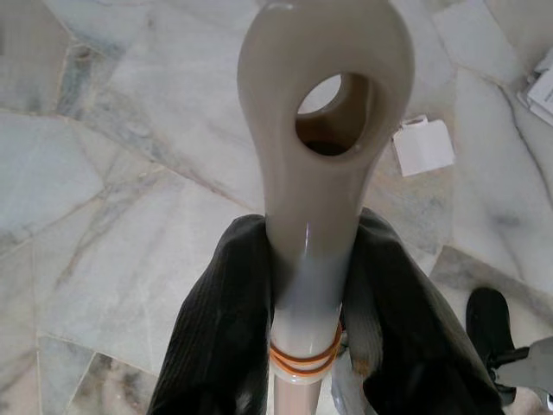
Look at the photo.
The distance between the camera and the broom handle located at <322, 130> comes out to 7.1 centimetres.
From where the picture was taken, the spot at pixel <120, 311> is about 67.9 centimetres away.
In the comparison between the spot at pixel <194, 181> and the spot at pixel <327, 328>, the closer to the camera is the spot at pixel <327, 328>.
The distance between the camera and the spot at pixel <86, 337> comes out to 67.8 centimetres.
